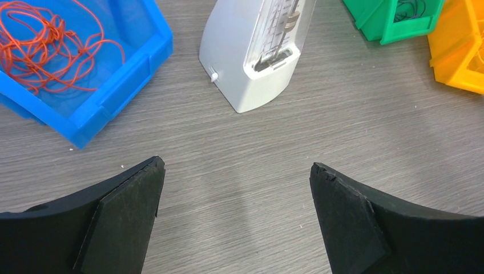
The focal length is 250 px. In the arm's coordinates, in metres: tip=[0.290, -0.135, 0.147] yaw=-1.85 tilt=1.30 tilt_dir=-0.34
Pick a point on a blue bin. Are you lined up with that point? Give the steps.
Blue bin: pixel (52, 111)
Where the gripper would land, going straight down: (213, 203)
Error right in the picture ≈ -0.139 m
Error up in the picture ≈ 0.055 m
Picture right, in the arm's axes = (cos(yaw), sin(yaw)) = (cos(-1.85), sin(-1.85)) = (-0.276, -0.961)
Picture up, in the arm's axes = (-sin(yaw), cos(yaw)) = (0.961, -0.276)
Move = error right · picture right + error up · picture up = -0.139 · (-0.276, -0.961) + 0.055 · (0.961, -0.276) = (0.091, 0.118) m
Goal = tip + move = (0.290, -0.135) + (0.091, 0.118) = (0.381, -0.017) m
Length of the move = √(0.091² + 0.118²) = 0.149 m
Lined up (within 0.02 m)? 0.149 ≥ 0.02, so no
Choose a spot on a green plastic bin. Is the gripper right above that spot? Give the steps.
Green plastic bin: pixel (374, 12)
Where the gripper would land, going straight down: (213, 203)
Error right in the picture ≈ 0.227 m
Error up in the picture ≈ 0.283 m
Picture right, in the arm's axes = (cos(yaw), sin(yaw)) = (cos(-1.85), sin(-1.85)) = (-0.276, -0.961)
Picture up, in the arm's axes = (-sin(yaw), cos(yaw)) = (0.961, -0.276)
Move = error right · picture right + error up · picture up = 0.227 · (-0.276, -0.961) + 0.283 · (0.961, -0.276) = (0.209, -0.296) m
Goal = tip + move = (0.290, -0.135) + (0.209, -0.296) = (0.499, -0.431) m
Length of the move = √(0.209² + (-0.296)²) = 0.362 m
Lined up (within 0.02 m)? 0.362 ≥ 0.02, so no
